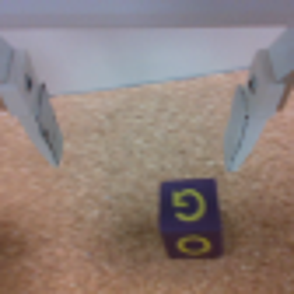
Q: How broad is the purple block in millimeters?
A: 31 millimetres
Q: What depth would a depth sensor at the camera report for the purple block in millimeters?
A: 202 millimetres
